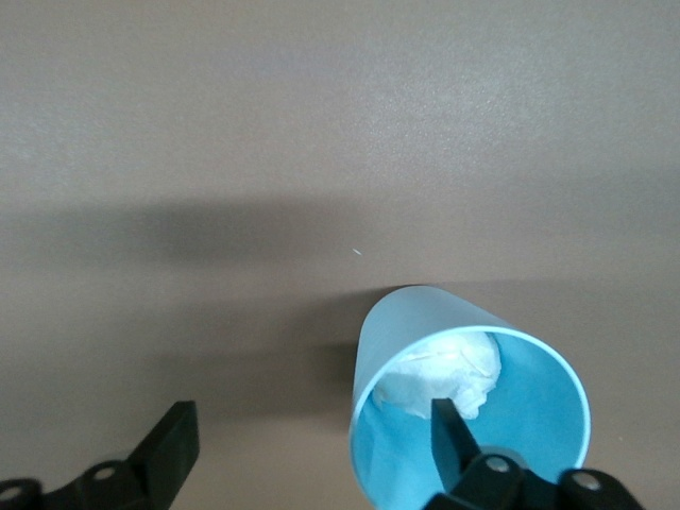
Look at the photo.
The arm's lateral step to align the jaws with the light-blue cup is 3 in to the right.
